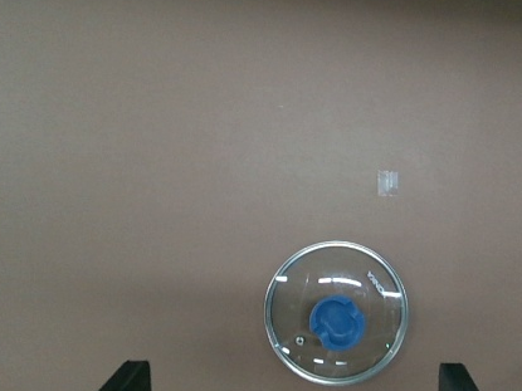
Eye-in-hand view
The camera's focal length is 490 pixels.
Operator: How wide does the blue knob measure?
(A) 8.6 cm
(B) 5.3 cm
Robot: B
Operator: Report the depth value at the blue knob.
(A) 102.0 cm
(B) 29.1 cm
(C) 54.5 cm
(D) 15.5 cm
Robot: C
